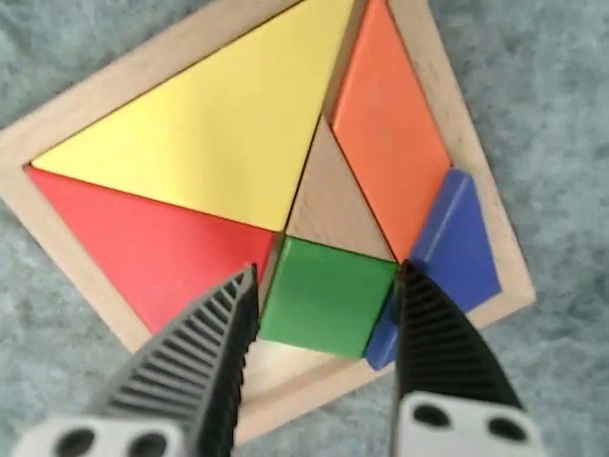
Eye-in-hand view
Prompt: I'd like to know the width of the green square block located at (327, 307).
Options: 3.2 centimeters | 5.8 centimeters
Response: 3.2 centimeters

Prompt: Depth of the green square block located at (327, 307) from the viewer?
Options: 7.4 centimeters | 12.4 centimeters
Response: 12.4 centimeters

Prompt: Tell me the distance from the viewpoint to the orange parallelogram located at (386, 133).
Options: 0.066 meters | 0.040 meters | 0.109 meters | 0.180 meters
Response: 0.109 meters

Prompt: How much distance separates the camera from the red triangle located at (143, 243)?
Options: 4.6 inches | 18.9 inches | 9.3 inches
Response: 4.6 inches

